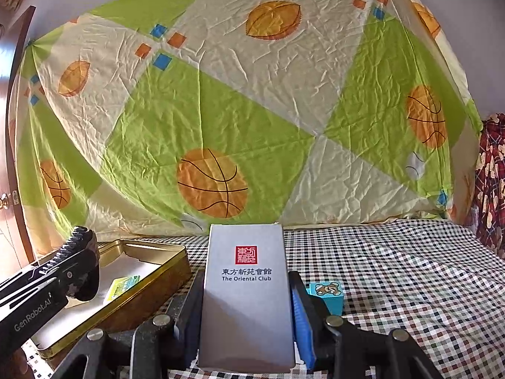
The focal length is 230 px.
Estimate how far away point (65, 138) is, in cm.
48.7
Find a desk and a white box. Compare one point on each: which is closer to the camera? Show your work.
Desk: at (410, 296), depth ~ 22.8 cm
White box: at (246, 296), depth ~ 9.9 cm
Compare the depths: 9.9 < 22.8
Closer to the camera: white box
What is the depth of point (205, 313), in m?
0.095
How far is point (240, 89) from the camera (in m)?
0.420
